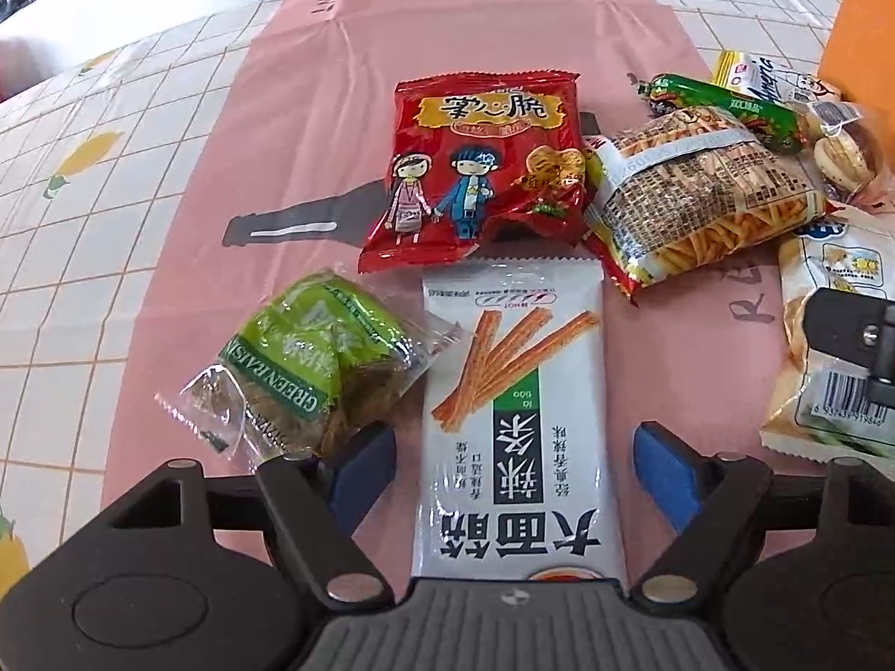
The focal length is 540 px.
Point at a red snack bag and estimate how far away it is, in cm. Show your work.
Position in the image: (485, 148)
Endpoints: (388, 174), (583, 159)
Span in pixels = sqrt((583 - 388)^2 + (174 - 159)^2) = 196 px
True span ≈ 7.4 cm
Distance = focal length * true span / span in pixels = 540 * 7.4 / 196 = 20.4 cm
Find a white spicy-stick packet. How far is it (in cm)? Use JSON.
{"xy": [518, 497], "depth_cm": 14.3}
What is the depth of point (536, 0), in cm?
33.0
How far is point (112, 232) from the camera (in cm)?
21.5
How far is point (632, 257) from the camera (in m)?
0.18
